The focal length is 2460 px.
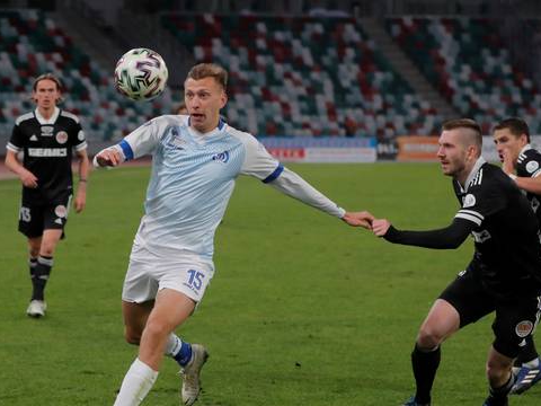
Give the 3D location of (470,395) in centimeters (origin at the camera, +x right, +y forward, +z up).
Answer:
(155, 1908, -149)

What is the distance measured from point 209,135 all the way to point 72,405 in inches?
97.8

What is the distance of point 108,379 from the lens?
1984 cm

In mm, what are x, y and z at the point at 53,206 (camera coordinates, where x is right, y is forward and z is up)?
(-2333, 26449, -42)

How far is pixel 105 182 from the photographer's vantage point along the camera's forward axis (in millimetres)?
71366

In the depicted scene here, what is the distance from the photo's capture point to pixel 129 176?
250 ft

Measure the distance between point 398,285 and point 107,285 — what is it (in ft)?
12.2

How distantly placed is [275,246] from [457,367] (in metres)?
19.0

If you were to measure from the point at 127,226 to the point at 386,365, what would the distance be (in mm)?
25111

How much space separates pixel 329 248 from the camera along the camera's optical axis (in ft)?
131

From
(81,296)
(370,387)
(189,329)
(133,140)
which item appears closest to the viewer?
(133,140)

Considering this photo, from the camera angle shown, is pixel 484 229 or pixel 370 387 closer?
pixel 484 229

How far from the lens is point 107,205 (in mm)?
55306

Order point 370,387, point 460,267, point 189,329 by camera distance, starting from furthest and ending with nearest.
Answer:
point 460,267 → point 189,329 → point 370,387

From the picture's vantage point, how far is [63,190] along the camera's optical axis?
26.6 metres

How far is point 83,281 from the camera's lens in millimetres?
31917

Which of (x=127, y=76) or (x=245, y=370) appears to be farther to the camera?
(x=245, y=370)

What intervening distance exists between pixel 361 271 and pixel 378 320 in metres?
8.51

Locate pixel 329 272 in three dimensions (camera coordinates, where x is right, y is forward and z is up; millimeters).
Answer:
(823, 34220, -964)

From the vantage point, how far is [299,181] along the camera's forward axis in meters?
17.1

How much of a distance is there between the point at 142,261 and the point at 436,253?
884 inches

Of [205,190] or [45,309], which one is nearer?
[205,190]

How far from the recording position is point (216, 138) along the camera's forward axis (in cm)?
1694
